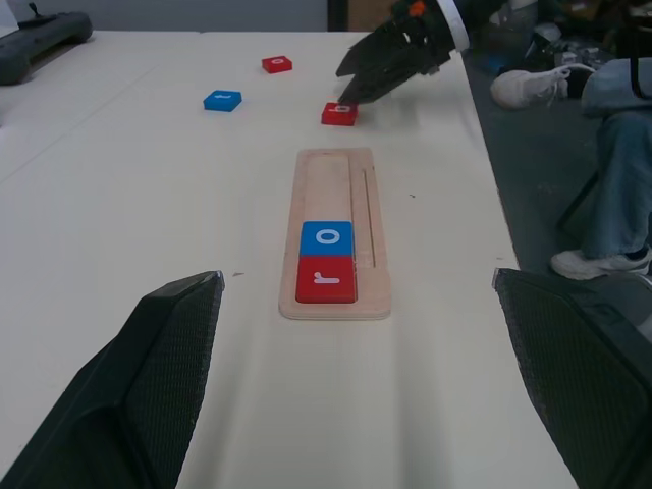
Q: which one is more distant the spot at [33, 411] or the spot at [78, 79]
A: the spot at [78, 79]
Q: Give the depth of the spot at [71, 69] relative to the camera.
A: 0.502 meters
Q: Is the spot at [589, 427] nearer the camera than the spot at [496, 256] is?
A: yes
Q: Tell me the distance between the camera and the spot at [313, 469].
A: 0.156 meters
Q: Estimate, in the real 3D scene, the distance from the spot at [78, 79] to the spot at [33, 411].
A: 0.436 meters
